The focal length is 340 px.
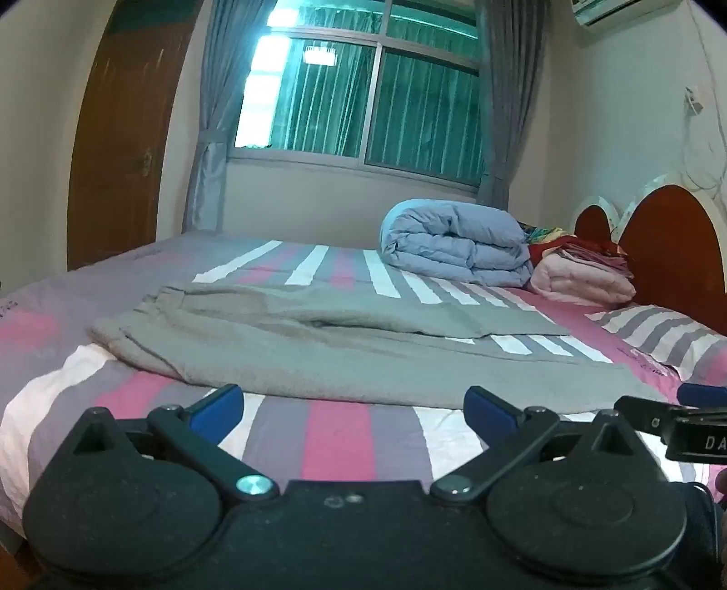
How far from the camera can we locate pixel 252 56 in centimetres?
151.9

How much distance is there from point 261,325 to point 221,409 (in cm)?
35.6

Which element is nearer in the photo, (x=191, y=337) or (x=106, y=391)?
(x=106, y=391)

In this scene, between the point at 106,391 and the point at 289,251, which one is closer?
the point at 106,391

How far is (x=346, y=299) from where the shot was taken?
0.634 metres

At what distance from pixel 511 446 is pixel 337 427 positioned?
0.227m

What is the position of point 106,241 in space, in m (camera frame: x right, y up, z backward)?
(-1.650, 0.419, -1.730)

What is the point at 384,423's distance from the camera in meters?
0.300

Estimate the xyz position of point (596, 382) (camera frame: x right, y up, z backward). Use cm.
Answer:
(38.4, -12.4, -43.9)

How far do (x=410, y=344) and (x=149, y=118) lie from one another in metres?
2.131

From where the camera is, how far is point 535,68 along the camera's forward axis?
1595 millimetres

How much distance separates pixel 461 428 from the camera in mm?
309

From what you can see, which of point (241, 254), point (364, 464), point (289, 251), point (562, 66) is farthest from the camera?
point (562, 66)

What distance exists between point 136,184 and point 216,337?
1908 mm

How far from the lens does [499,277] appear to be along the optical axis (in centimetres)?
111.6

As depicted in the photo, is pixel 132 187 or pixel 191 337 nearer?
pixel 191 337

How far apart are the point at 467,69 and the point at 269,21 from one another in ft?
4.295

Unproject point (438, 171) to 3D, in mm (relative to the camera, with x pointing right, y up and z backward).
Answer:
(488, 825, -1926)

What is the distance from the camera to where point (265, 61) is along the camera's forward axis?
1.646m

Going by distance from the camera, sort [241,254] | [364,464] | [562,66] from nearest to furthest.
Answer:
[364,464]
[241,254]
[562,66]

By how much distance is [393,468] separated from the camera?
24.5cm

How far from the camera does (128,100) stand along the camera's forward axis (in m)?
1.502

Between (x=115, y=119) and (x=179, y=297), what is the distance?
2040 millimetres
